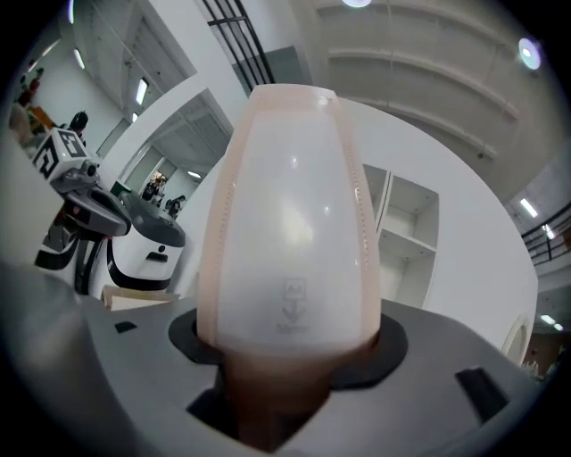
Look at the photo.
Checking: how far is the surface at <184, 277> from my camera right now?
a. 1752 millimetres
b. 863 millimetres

b.

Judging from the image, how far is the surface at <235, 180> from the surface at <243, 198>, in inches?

0.6 inches

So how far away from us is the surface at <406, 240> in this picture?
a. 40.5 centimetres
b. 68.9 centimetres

a.

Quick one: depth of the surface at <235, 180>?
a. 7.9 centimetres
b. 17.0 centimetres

a.

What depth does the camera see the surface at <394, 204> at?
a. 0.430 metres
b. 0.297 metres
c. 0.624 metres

c.

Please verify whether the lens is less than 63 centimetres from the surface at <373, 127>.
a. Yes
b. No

b.

